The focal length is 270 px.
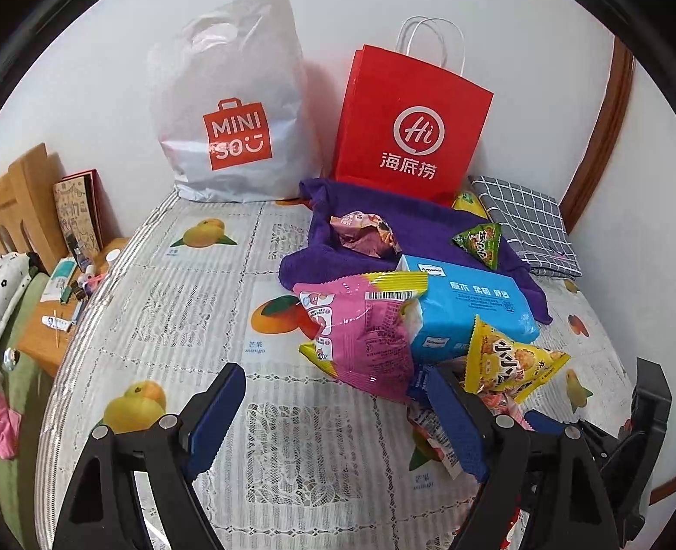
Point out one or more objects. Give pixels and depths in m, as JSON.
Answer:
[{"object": "red paper bag", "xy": [410, 129], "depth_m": 0.360}, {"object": "green triangular snack", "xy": [482, 244], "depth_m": 0.369}, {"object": "pink wrapper", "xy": [363, 233], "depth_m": 0.309}, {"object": "checked cloth", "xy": [527, 220], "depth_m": 0.497}, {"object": "white Miniso bag", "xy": [233, 107], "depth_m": 0.282}, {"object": "fruit-print bed cover", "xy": [176, 324], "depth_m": 0.209}]

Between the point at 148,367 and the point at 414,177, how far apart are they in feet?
1.471

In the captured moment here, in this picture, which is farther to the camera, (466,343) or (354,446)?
(466,343)

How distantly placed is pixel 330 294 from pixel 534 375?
0.170 m

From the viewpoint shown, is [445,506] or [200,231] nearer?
[445,506]

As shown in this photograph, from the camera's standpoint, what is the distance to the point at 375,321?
180mm

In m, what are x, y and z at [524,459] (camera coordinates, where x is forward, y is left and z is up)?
(0.046, -0.052, -0.049)

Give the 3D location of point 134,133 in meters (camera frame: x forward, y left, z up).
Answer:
(0.376, 0.423, 0.309)

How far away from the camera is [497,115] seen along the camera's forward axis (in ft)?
1.394

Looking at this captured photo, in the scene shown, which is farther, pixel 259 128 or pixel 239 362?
pixel 259 128

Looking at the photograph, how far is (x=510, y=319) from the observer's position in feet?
0.708

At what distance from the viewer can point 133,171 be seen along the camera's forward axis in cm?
43.3

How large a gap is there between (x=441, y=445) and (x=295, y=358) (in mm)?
135

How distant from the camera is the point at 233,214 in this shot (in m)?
0.357

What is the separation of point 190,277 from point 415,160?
370 mm

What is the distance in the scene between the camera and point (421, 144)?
37.7cm

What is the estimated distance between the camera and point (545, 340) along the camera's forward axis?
0.948 ft

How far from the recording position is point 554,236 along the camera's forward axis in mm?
510
